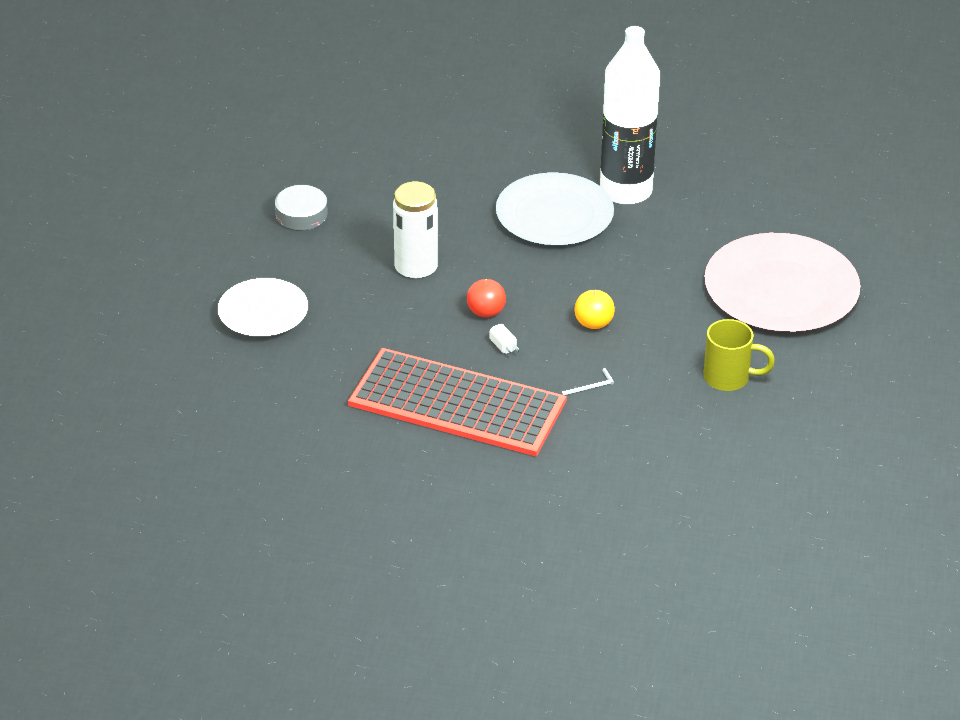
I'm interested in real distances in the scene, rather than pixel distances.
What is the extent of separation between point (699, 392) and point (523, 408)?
27.4cm

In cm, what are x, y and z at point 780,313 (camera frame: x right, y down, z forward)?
(47.1, -7.3, 376.4)

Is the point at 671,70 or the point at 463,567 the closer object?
the point at 463,567

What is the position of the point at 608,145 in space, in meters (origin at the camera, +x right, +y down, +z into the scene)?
(0.210, -0.350, 3.921)

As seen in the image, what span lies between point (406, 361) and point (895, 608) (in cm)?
84.1

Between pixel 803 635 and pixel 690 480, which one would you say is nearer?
pixel 803 635

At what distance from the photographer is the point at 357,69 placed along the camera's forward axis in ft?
14.004

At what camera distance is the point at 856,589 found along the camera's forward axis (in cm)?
332.8

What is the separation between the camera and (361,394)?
141.68 inches

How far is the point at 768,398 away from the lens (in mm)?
3622

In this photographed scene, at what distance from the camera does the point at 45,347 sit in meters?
3.701

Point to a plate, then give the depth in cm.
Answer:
[554, 208], 396.3 cm

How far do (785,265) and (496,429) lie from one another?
24.23 inches

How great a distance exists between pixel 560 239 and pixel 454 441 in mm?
494

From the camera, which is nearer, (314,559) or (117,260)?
(314,559)

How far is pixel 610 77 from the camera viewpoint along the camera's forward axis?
384.1 centimetres

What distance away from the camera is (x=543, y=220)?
155.06 inches

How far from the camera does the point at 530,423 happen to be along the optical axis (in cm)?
355.7

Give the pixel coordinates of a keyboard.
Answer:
[458,401]
